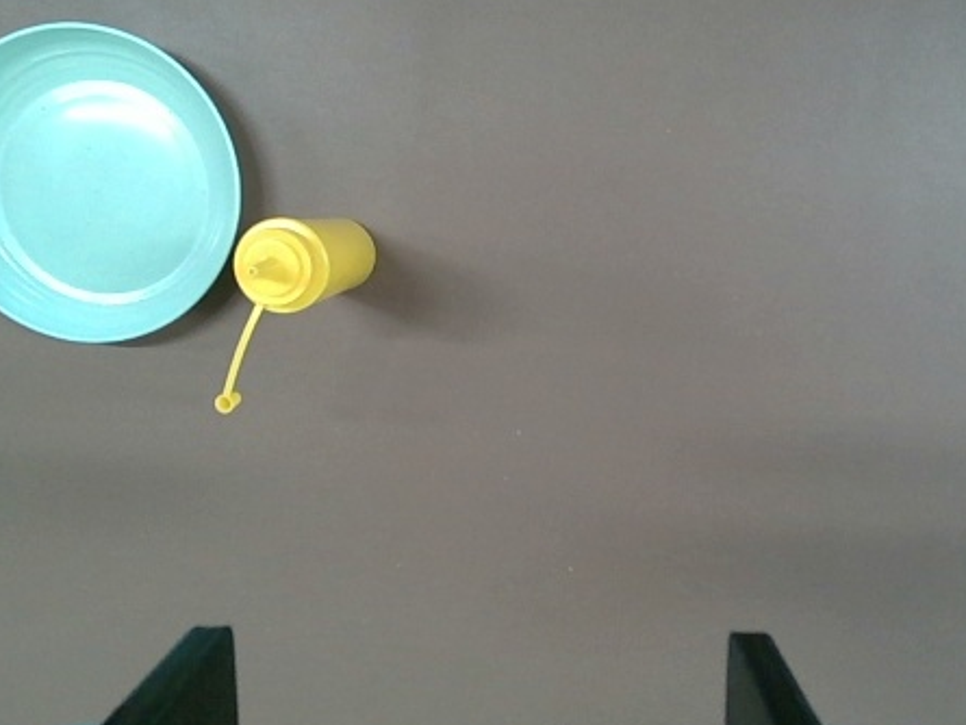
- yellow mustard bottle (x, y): (x=304, y=259)
